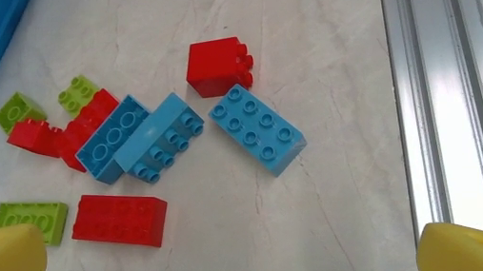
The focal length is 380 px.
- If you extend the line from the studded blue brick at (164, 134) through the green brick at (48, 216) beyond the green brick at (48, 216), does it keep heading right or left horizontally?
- left
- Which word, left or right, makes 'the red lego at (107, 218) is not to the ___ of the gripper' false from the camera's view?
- left
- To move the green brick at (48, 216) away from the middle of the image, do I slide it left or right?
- left
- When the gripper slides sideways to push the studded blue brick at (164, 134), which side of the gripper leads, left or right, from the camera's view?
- left
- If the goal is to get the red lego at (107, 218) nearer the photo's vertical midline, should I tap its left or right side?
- left
